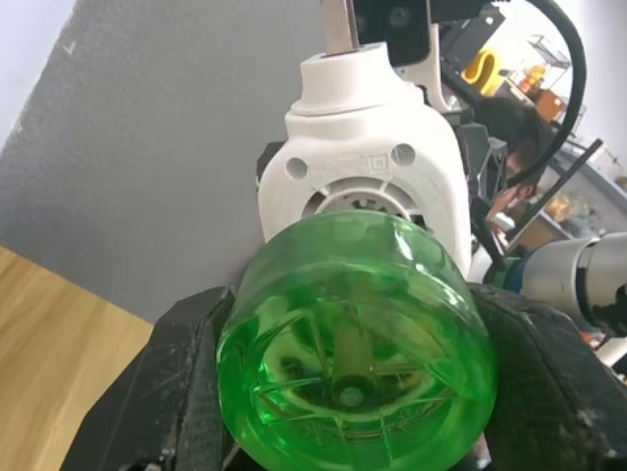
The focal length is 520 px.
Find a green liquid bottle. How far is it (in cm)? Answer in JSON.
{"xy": [356, 360], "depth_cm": 8.3}
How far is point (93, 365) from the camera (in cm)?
46.7
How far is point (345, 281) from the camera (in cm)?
7.8
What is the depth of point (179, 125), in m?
0.689
